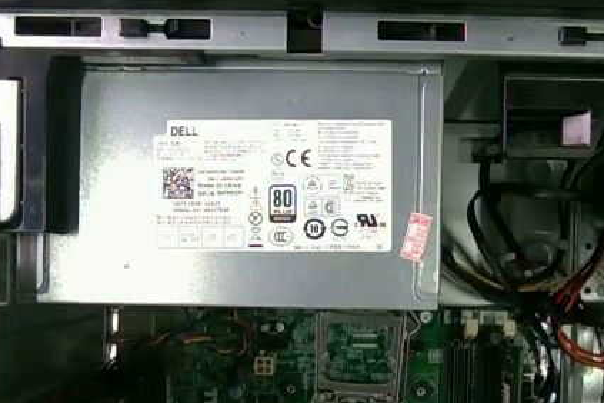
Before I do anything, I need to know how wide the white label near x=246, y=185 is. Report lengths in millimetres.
42 mm
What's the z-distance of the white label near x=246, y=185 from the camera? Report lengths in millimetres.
183 mm
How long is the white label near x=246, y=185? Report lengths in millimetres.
77 mm
